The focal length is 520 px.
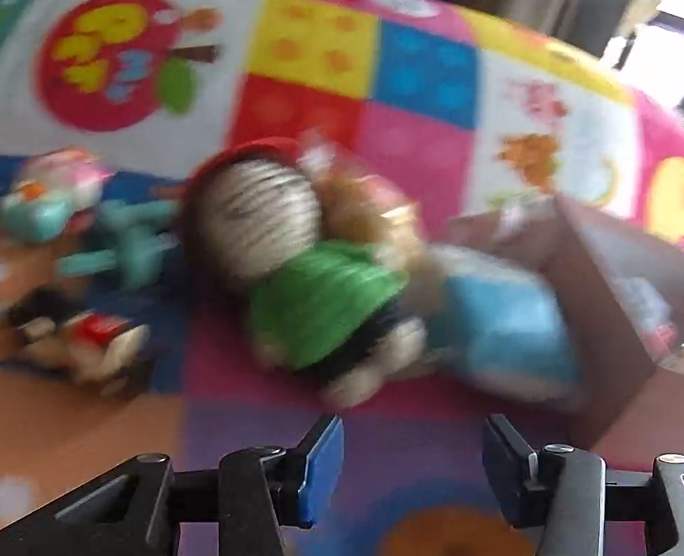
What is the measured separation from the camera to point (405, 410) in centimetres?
23.3

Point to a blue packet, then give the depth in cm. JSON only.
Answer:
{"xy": [508, 327], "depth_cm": 23.3}

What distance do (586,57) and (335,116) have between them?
0.35m

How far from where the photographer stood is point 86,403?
0.606 ft

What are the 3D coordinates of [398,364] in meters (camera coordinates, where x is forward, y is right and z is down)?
(0.222, 0.024, 0.037)

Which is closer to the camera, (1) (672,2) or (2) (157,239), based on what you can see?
(2) (157,239)

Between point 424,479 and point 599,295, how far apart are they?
135 mm

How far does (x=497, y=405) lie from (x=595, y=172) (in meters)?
0.32

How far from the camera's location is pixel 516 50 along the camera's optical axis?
0.47 m

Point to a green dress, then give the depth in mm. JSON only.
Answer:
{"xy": [298, 285], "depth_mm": 225}

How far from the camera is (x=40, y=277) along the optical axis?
233 millimetres

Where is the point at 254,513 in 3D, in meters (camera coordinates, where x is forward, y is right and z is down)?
(0.077, -0.015, 0.037)

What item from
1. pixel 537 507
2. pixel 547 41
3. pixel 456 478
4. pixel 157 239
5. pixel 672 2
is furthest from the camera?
pixel 672 2

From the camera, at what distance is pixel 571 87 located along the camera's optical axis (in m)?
0.47

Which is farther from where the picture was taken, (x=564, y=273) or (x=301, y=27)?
(x=301, y=27)

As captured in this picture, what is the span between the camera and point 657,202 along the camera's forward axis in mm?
497

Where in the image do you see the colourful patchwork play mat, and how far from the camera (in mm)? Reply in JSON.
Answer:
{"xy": [431, 68], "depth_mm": 421}

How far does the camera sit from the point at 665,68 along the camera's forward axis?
2.44 metres

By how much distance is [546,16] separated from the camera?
74.8 cm

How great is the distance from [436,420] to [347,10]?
0.35 m
